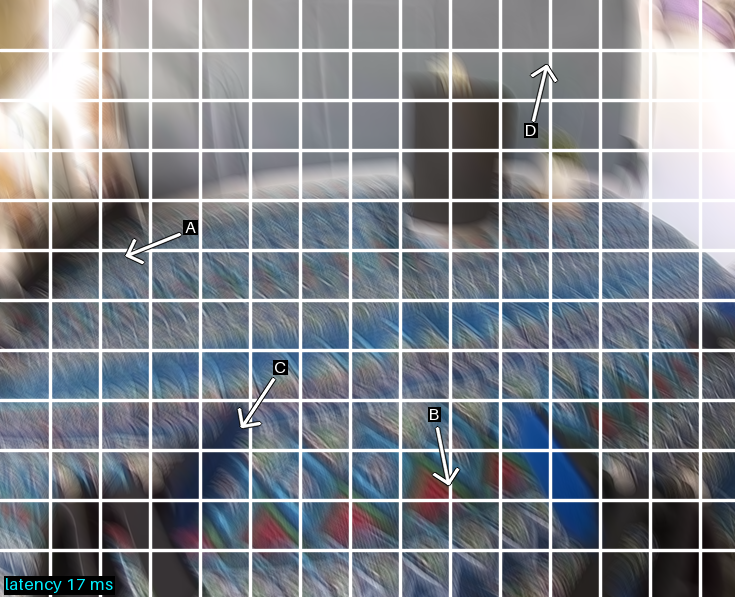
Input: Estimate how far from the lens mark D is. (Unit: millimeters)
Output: ~487 mm
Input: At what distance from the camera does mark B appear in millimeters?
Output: ~129 mm
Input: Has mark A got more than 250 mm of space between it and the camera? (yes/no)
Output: yes
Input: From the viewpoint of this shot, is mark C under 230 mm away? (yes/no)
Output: yes
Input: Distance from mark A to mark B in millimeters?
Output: ~451 mm
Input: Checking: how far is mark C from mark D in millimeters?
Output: ~779 mm
